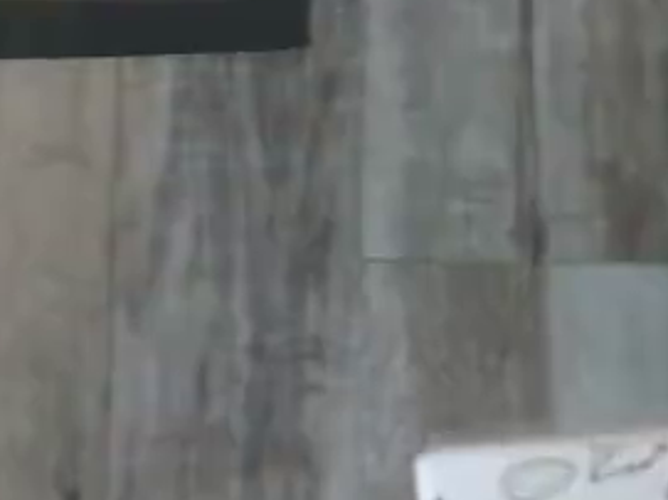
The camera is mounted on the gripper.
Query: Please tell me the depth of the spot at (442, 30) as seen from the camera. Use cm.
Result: 42.8 cm
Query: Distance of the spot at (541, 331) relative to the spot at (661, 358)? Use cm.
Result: 3.4 cm
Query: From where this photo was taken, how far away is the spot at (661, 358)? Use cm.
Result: 41.0 cm
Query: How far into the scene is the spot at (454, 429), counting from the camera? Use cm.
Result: 41.4 cm
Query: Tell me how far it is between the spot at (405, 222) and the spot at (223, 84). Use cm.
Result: 6.8 cm
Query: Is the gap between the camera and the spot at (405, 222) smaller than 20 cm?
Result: No
